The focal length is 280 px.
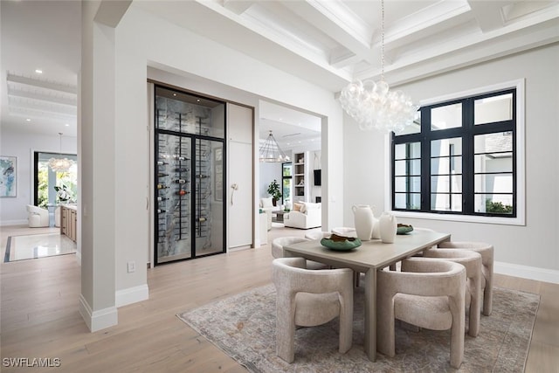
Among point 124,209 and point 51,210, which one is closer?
point 124,209

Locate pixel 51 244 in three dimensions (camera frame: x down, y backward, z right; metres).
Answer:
(1.28, -6.22, -5.07)

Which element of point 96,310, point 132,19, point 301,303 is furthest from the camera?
point 132,19

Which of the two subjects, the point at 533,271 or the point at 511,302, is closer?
the point at 511,302

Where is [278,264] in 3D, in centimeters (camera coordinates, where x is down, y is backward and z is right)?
(56, -203, -1)

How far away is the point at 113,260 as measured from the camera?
2.48 metres

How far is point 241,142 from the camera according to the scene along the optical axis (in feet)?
18.3

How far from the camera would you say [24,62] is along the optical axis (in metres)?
4.53

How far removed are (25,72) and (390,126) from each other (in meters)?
6.20

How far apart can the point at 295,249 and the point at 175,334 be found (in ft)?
4.01

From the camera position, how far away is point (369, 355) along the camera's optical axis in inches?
78.0

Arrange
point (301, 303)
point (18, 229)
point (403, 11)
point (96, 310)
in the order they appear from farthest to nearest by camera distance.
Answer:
point (18, 229) > point (403, 11) > point (96, 310) > point (301, 303)

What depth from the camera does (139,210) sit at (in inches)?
120

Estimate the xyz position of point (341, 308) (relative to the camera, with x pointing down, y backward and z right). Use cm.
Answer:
(88, -201, 45)

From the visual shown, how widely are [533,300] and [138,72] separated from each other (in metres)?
4.88

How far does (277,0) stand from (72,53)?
3357 mm

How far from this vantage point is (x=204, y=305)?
2.89 m

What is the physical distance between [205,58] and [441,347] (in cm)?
379

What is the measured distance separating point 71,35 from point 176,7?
1.97 metres

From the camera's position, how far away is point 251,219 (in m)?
5.74

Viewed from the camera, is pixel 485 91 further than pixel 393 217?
Yes

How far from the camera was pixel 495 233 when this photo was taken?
4004 millimetres

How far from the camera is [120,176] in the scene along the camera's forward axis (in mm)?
2893
